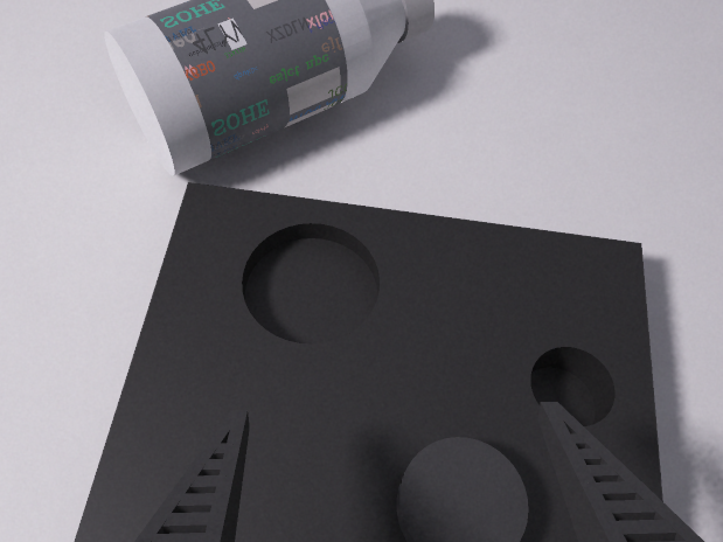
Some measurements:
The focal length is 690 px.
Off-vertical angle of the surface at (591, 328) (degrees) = 90
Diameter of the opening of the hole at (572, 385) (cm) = 2.7
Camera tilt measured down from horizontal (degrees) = 60
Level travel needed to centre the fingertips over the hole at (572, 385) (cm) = 6.5
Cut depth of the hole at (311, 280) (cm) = 1.0
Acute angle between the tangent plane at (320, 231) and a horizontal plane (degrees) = 90
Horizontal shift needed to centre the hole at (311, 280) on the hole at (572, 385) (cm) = 9.1
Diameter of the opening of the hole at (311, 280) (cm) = 4.6
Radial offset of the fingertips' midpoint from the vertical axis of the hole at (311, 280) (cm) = 6.3
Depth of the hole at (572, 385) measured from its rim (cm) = 1.8
